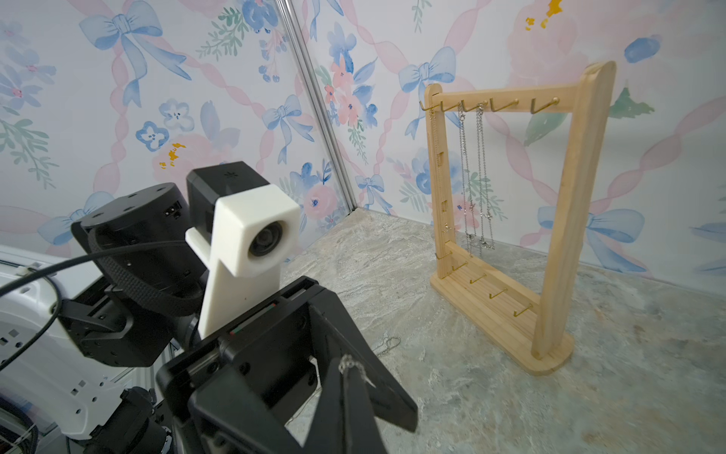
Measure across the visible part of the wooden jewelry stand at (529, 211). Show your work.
True size ≈ 22.5 cm
Edges: (432, 196), (587, 220)
Size in pixels = √((587 − 432)² + (220 − 196)²) = 157 px
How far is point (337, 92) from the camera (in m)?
0.787
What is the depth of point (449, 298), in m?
0.515
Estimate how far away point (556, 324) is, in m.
0.351
